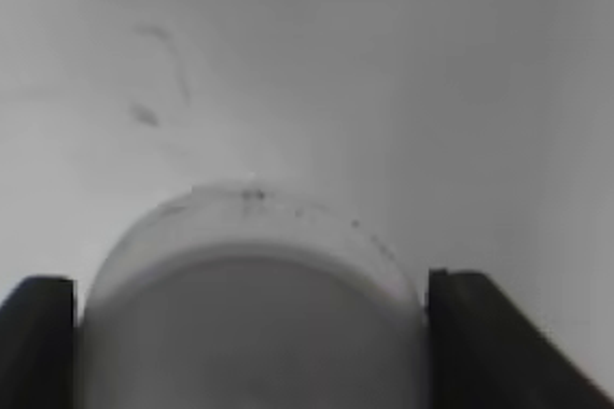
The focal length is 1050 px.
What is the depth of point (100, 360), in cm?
11.1
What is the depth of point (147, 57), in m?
0.177
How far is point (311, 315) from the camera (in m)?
0.109
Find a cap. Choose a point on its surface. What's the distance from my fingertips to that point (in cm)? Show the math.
Where the fingertips would meet: pixel (255, 355), depth ≈ 12.1 cm
Cap: pixel (246, 399), depth ≈ 11.1 cm
Ahead = object depth - fingertip depth = 11.1 - 12.1 = -1.0 cm
Right of the fingertips ≈ -0.1 cm
Down from the fingertips ≈ 0.3 cm
Straight-line distance = √(ahead² + right² + down²) = √((-1.0)² + (-0.1)² + 0.3²) = 1.0 cm
